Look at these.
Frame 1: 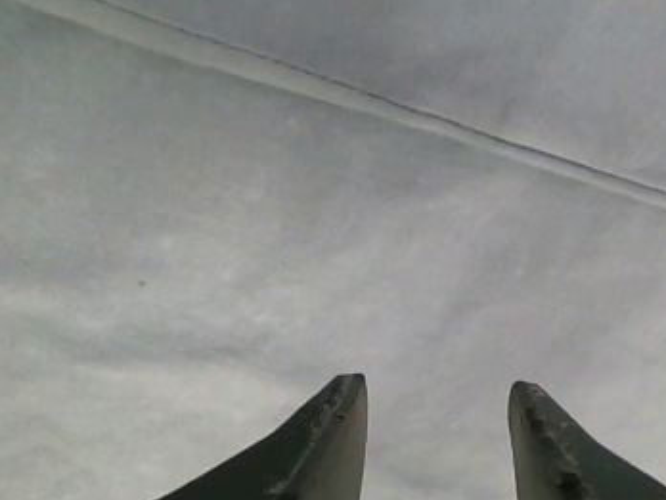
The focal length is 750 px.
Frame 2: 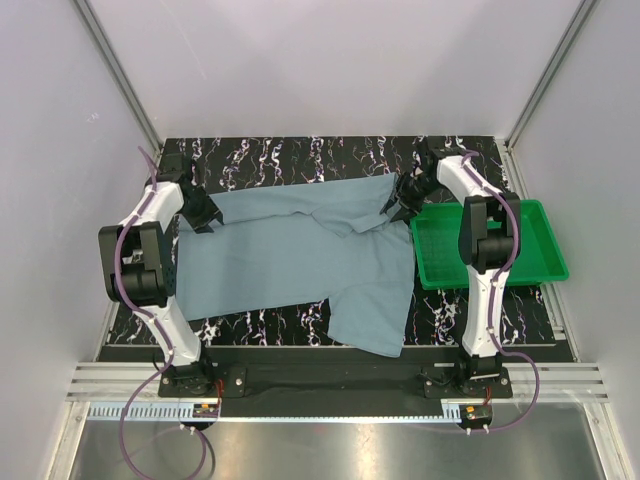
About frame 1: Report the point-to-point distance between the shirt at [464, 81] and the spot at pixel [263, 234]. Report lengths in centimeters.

approximately 5.9 centimetres

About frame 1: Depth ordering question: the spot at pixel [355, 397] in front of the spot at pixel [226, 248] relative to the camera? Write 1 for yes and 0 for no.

1

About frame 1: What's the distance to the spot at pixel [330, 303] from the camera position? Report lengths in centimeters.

approximately 19.5 centimetres

